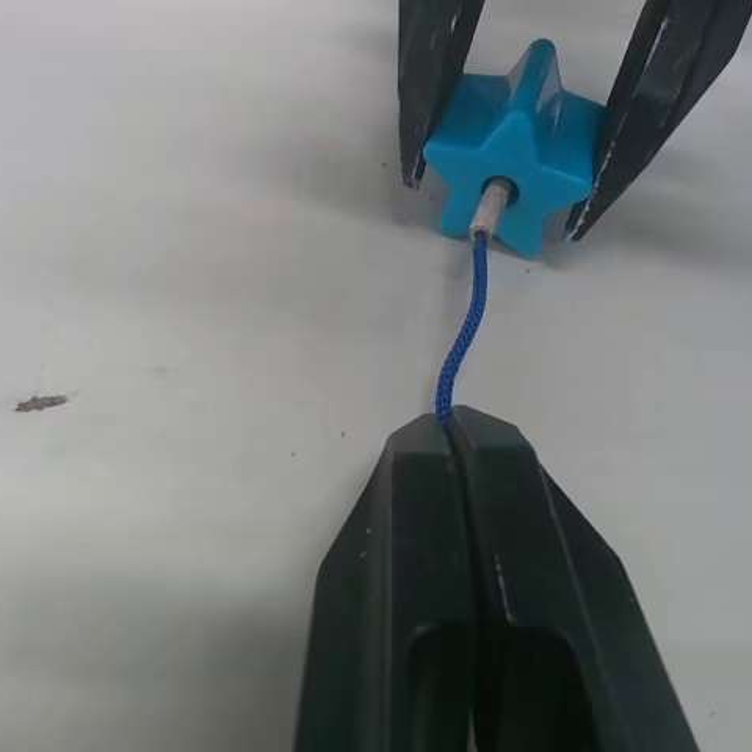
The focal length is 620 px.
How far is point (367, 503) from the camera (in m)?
0.074
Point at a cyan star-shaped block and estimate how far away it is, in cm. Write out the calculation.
Position in the image: (514, 126)
Edges: (445, 110), (592, 187)
Size in the image = √((592 - 445)² + (187 - 110)²) = 166 px
Real size ≈ 3.2 cm
Distance = focal length · real size / size in the image = 620 · 3.2 / 166 = 12.0 cm
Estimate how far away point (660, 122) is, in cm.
10.9
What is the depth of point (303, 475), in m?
0.095
